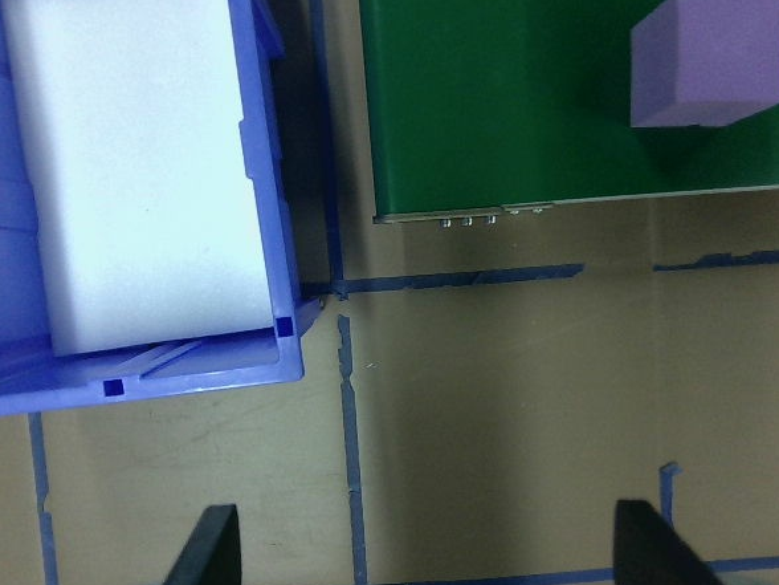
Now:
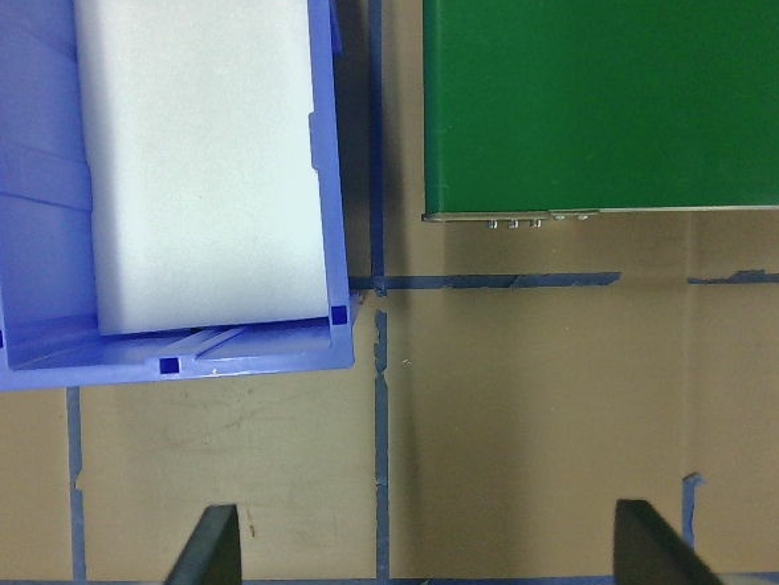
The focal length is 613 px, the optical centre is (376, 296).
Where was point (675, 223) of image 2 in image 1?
[636, 209]
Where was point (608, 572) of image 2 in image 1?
[588, 566]
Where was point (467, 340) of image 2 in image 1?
[431, 340]
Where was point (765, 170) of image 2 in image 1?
[720, 152]
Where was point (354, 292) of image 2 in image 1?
[313, 298]
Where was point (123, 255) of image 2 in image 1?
[73, 274]
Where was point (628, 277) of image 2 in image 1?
[592, 268]
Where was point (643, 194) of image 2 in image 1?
[597, 183]
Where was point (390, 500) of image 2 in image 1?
[363, 506]
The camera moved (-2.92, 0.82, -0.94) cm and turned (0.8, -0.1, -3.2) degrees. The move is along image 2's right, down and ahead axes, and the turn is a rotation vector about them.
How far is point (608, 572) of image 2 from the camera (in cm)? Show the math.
In image 1: (588, 566)
Lens distortion: small
Without the rotation = (588, 566) rotated by (-0.8, 0.1, 3.2) degrees = (575, 588)
Shift in x = 575 - 608 = -33 px
Pixels from centre = 575 - 376 = 199 px
Depth = (focal length * move right - pixels from centre * move ahead) / shift = (613 * (-2.92) - 199 * (-0.94)) / (-33) = (-1789.96 - (-187.06)) / (-33) = -1602.9 / (-33) = 48.6 cm
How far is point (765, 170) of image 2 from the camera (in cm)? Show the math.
In image 1: (720, 152)
Lens distortion: small
Without the rotation = (720, 152) rotated by (-0.8, 0.1, 3.2) degrees = (728, 180)
Shift in x = 728 - 765 = -37 px
Pixels from centre = 728 - 376 = 352 px
Depth = (focal length * move right - pixels from centre * move ahead) / shift = (613 * (-2.92) - 352 * (-0.94)) / (-37) = (-1789.96 - (-330.88)) / (-37) = -1459.08 / (-37) = 39.4 cm
